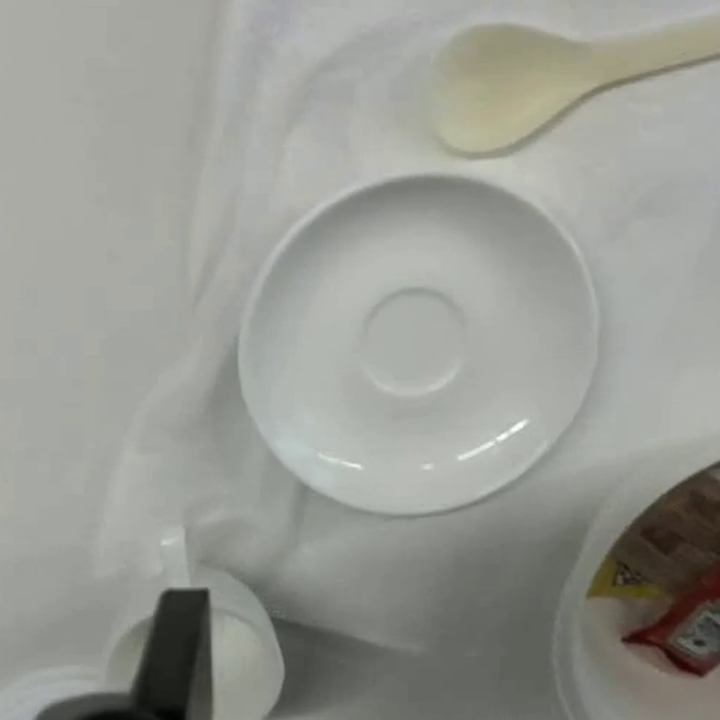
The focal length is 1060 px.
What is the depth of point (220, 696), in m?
0.370
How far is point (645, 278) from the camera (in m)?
0.360
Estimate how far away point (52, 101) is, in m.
0.322
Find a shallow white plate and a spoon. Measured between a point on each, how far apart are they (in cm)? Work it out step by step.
Shallow white plate: at (424, 311), depth ≈ 35.3 cm
Spoon: at (513, 73), depth ≈ 32.4 cm
Offset across the image ≈ 7.2 cm
Depth offset = 35.3 - 32.4 = 2.9 cm
Distance = √(offset across the image² + depth offset²) = √(7.2² + 2.9²) = 7.8 cm
